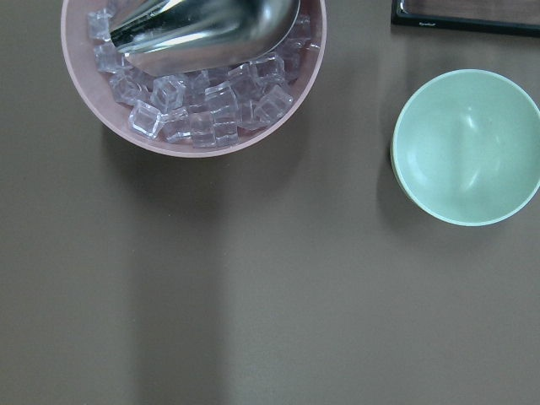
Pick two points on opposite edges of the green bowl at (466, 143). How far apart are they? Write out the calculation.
True size ≈ 13.6 cm
Opposite edges: (465, 70), (465, 225)
Size in pixels = 225 − 70 = 155 px
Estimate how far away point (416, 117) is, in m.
0.37
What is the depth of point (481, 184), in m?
0.38
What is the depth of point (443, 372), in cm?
39.1
